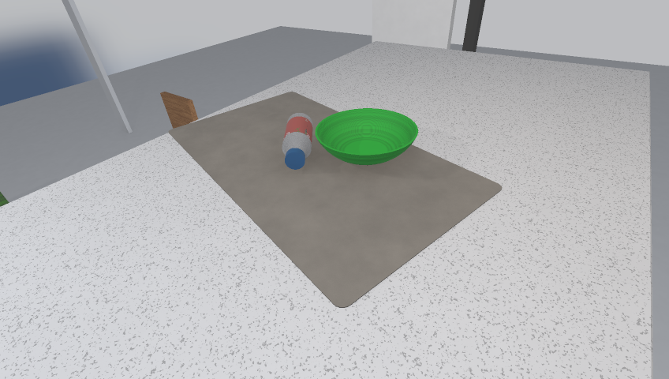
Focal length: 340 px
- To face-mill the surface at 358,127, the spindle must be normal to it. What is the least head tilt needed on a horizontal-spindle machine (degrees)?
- 46°
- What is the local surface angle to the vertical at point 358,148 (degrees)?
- 90°
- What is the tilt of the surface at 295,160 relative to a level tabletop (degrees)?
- 90°
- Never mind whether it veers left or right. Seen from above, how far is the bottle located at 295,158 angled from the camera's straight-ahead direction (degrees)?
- 1°
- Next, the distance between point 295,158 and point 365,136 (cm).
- 15cm
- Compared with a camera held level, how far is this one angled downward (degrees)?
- 36°
